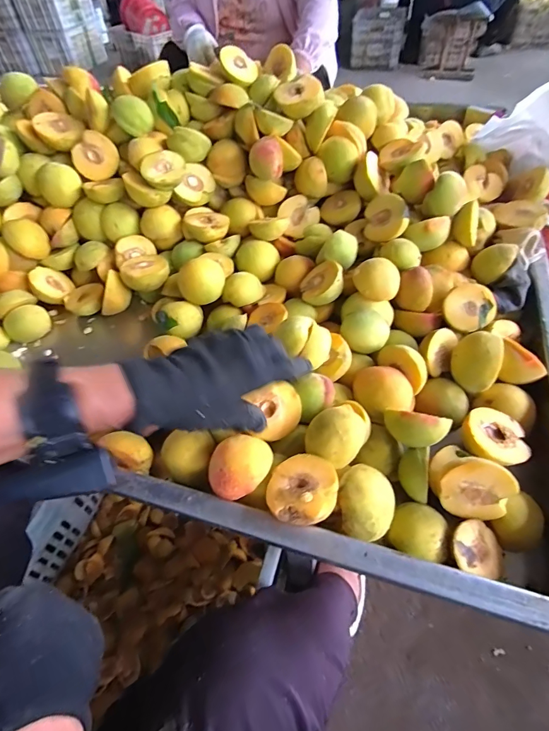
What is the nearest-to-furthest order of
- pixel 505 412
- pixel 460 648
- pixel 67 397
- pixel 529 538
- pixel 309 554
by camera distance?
pixel 67 397 < pixel 309 554 < pixel 529 538 < pixel 505 412 < pixel 460 648

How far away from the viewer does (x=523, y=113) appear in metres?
0.679

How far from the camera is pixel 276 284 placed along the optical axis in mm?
545

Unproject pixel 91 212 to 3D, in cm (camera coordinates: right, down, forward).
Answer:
(-27.7, -23.2, 57.4)

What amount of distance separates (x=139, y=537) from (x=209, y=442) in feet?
1.074

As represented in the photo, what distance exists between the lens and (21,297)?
547 millimetres

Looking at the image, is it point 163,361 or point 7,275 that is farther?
point 7,275

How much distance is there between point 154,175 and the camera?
0.527 meters

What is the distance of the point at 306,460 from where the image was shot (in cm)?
34.7

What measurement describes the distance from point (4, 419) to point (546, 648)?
838 mm

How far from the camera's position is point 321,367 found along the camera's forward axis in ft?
1.452

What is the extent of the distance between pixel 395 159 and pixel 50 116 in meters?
0.514

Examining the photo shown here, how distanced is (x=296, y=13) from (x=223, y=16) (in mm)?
225

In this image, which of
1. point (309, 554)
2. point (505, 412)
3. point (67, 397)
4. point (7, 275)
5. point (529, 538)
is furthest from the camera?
point (7, 275)

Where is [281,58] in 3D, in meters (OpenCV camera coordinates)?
(0.011, -0.476, 0.587)

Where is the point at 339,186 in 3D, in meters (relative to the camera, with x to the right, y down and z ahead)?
(0.104, -0.287, 0.609)

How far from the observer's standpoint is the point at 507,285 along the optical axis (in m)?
0.507

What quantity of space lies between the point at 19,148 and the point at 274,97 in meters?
0.398

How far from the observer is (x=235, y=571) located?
553 millimetres

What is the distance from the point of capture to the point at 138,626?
53.1 centimetres

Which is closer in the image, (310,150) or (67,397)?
(67,397)

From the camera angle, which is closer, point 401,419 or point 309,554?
point 309,554

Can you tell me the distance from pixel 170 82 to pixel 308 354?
501 mm
